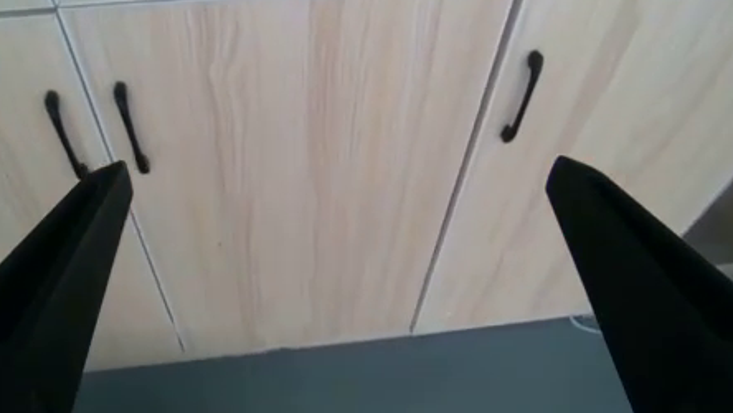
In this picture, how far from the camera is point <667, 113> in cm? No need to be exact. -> ~75cm.
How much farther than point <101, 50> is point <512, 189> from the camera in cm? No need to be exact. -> ~34cm.
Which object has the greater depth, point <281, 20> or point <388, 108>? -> Point <388, 108>.
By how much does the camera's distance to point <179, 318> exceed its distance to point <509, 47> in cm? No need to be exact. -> ~32cm.
